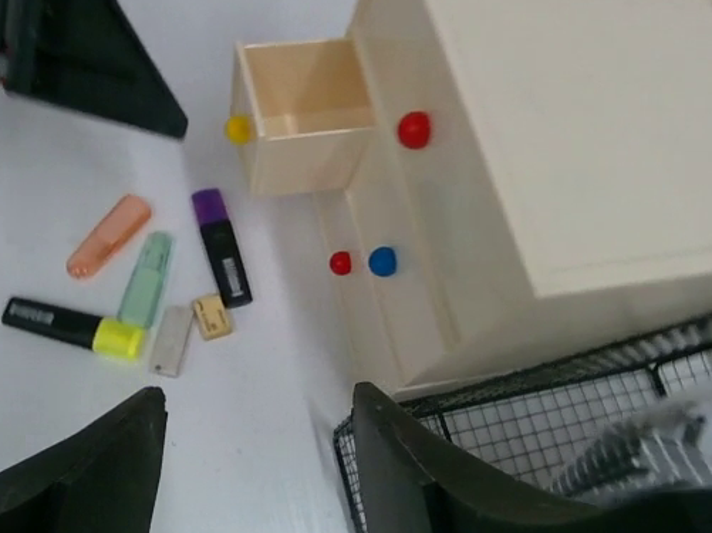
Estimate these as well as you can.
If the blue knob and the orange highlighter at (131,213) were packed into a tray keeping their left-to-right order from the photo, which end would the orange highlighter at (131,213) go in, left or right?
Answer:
left
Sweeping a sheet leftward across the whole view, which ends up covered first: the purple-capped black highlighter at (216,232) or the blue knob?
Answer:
the blue knob
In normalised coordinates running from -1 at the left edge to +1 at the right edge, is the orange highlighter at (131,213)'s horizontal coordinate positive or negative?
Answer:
negative
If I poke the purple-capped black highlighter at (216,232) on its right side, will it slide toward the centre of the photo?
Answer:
no
